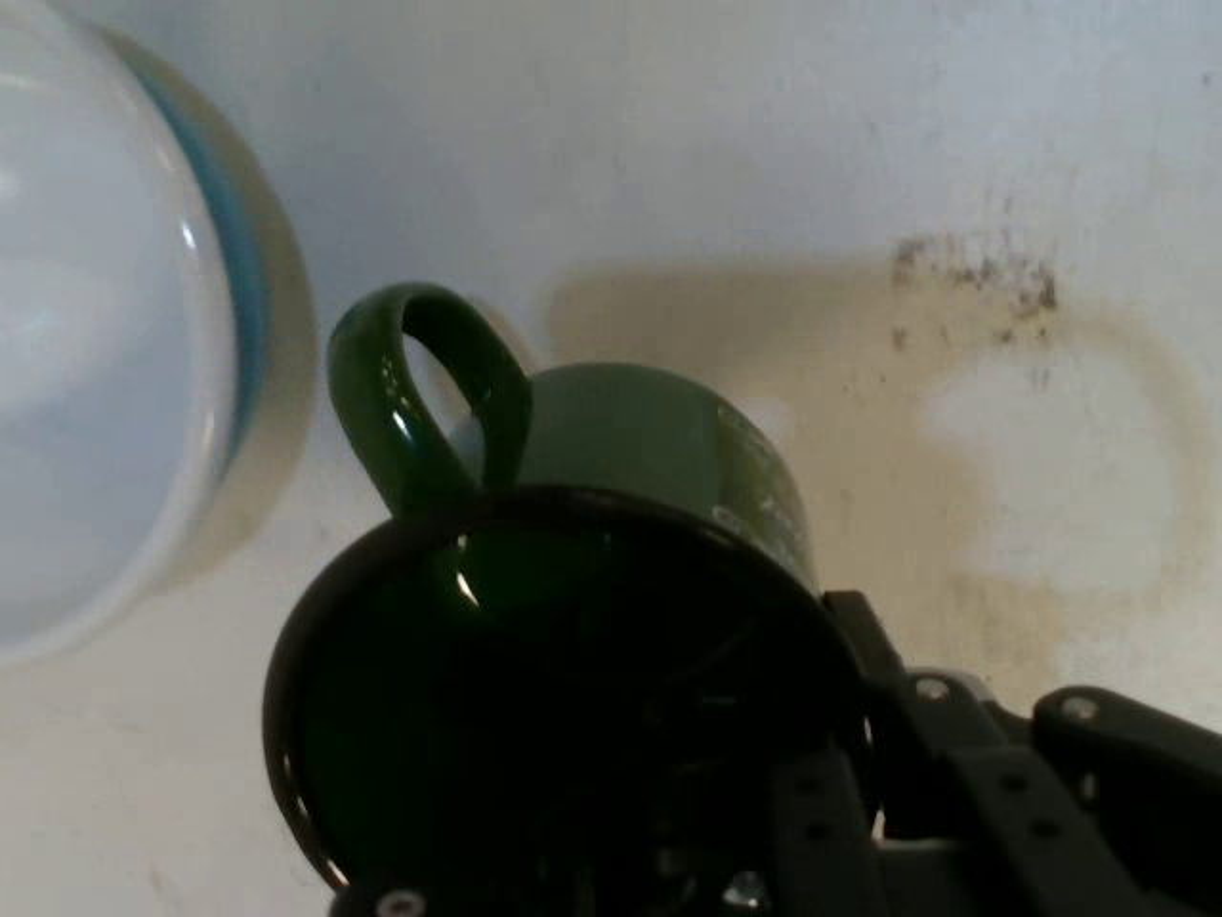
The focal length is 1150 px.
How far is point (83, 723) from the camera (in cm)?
31.3
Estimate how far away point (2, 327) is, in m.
0.28
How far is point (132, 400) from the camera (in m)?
0.28
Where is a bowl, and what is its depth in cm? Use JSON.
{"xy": [125, 390], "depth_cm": 27.9}
